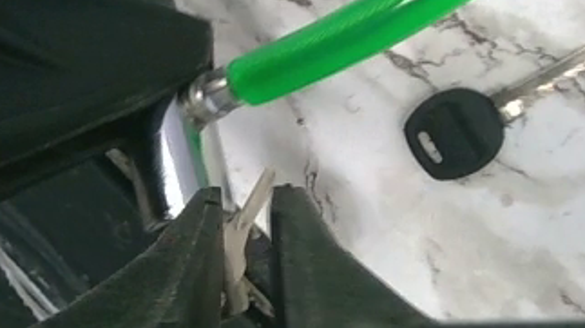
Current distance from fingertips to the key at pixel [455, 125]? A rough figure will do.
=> approx. 9 centimeters
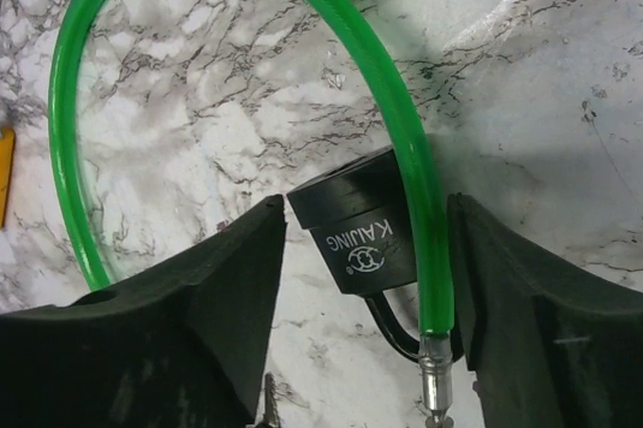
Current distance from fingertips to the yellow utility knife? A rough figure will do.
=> approx. 35 centimeters
